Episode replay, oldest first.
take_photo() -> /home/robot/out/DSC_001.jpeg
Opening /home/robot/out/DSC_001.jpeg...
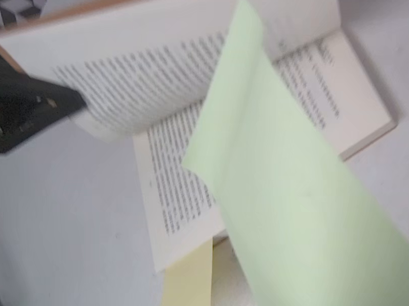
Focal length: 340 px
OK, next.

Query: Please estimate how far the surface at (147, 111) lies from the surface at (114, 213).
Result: About 13.9 cm.
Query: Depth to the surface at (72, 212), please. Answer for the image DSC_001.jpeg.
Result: About 41.0 cm.
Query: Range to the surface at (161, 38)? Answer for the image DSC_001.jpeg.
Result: About 20.2 cm.
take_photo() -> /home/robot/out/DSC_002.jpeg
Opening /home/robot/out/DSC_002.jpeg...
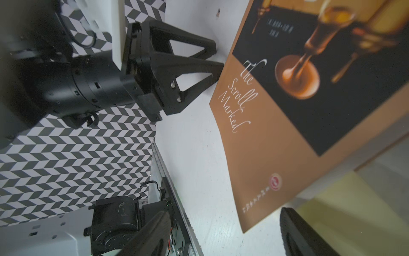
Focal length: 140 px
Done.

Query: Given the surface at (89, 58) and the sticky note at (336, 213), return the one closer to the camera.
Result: The sticky note at (336, 213).
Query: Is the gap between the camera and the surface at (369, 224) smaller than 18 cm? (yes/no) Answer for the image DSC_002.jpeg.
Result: Yes.
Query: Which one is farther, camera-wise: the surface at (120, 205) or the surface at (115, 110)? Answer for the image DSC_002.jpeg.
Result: The surface at (115, 110).
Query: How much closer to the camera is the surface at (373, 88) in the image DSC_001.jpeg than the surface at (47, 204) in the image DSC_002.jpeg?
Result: 29.7 cm.
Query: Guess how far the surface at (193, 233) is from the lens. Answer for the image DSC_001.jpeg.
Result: About 26.2 cm.
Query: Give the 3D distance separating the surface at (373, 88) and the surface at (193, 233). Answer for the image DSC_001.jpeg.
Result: About 16.1 cm.
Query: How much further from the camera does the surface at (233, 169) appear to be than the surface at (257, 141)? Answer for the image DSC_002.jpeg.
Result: About 2.2 cm.
